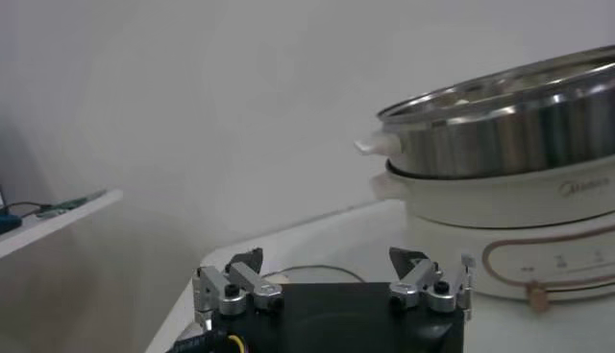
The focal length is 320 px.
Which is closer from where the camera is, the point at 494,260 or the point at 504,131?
the point at 504,131

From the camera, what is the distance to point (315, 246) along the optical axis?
2.010 ft

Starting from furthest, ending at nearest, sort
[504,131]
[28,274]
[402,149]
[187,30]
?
[28,274] → [187,30] → [402,149] → [504,131]

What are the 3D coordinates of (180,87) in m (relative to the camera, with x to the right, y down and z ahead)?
(-0.280, -0.197, 0.675)

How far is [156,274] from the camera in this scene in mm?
773

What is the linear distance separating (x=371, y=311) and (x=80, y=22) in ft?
2.633

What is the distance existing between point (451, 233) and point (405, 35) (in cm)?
47.7

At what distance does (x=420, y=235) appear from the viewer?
15.45 inches

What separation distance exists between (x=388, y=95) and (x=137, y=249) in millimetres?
688

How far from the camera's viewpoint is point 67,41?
65.0cm

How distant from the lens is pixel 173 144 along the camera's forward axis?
2.303ft

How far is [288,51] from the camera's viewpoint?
2.169 feet

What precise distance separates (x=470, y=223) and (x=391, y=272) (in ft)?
0.543

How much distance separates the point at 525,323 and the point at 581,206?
0.125 m

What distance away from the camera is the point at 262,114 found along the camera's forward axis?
69.0 cm

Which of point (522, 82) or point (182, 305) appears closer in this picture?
point (522, 82)

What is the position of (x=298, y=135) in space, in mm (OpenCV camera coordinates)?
(-27, -97, 702)

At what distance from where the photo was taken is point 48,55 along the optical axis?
2.150 feet

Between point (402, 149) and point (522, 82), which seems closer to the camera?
point (402, 149)

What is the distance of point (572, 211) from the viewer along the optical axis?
27.8 cm

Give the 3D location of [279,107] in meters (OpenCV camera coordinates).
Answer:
(-0.068, -0.156, 0.687)

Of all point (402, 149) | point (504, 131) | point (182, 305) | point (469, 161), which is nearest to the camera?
point (504, 131)

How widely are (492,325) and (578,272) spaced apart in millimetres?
93
